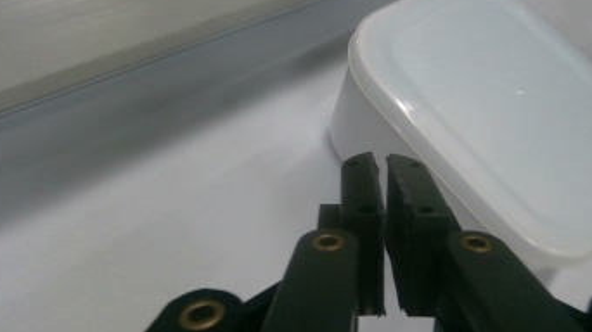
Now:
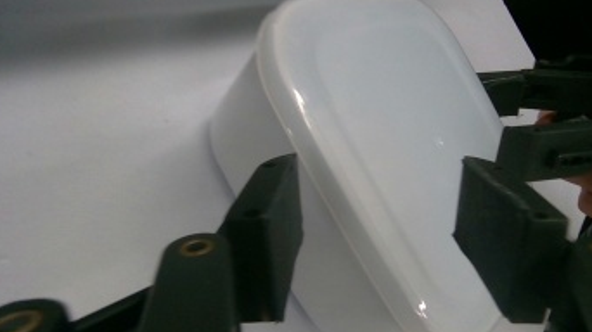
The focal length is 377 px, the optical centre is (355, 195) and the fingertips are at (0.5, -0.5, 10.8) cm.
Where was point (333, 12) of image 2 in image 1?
[402, 16]
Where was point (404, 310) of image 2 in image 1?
[518, 242]
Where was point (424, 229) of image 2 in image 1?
[517, 169]
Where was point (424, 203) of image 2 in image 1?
[515, 149]
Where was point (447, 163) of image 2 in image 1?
[530, 107]
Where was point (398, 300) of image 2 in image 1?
[510, 234]
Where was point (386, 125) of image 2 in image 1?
[467, 92]
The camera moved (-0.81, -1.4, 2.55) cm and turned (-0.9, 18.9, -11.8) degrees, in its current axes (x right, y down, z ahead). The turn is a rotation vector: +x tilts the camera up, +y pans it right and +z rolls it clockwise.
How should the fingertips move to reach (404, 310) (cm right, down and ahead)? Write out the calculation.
In image 1: (518, 242)
Lens distortion: small
Without the rotation = (518, 242) rotated by (0.9, -18.9, 11.8) degrees = (374, 250)
Disparity in y = 250 - 310 = -60 px
Pixels from centre = 250 - 195 = 55 px
Depth = (focal length · move down - pixels from centre · move ahead) / disparity = (377 · (-1.4) - 55 · 2.55) / (-60) = (-527.8 - 140.25) / (-60) = -668.05 / (-60) = 11.1 cm
Right of the camera = (x - centre x) · depth / focal length = (404 - 355) · 11.1 / 377 = 1.4 cm
Down from the camera = (y - centre y) · depth / focal length = (310 - 195) · 11.1 / 377 = 3.4 cm
Offset = (right, down, depth) - fingertips = (1.4, 3.4, 11.1) - (0.5, -0.5, 10.8) = (0.9, 3.9, 0.3) cm
Is that point where the fingertips would close? no
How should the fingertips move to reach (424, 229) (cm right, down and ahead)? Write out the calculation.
In image 1: (517, 169)
Lens distortion: small
Without the rotation = (517, 169) rotated by (0.9, -18.9, 11.8) degrees = (387, 184)
Disparity in y = 184 - 229 = -45 px
Pixels from centre = 184 - 195 = -11 px
Depth = (focal length · move down - pixels from centre · move ahead) / disparity = (377 · (-1.4) - (-11) · 2.55) / (-45) = (-527.8 - (-28.05)) / (-45) = -499.75 / (-45) = 11.1 cm
Right of the camera = (x - centre x) · depth / focal length = (424 - 355) · 11.1 / 377 = 2.0 cm
Down from the camera = (y - centre y) · depth / focal length = (229 - 195) · 11.1 / 377 = 1.0 cm
Offset = (right, down, depth) - fingertips = (2.0, 1.0, 11.1) - (0.5, -0.5, 10.8) = (1.5, 1.5, 0.3) cm
Is that point where the fingertips would close? maybe
